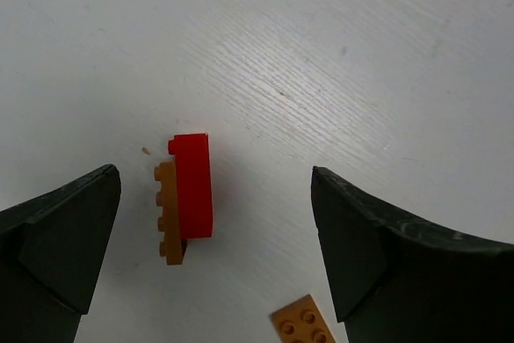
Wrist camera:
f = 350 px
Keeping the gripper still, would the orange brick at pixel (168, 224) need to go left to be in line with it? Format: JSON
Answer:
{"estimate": false}
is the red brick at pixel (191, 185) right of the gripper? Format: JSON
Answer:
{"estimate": false}
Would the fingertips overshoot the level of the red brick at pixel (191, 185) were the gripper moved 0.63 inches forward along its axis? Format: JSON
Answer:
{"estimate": false}
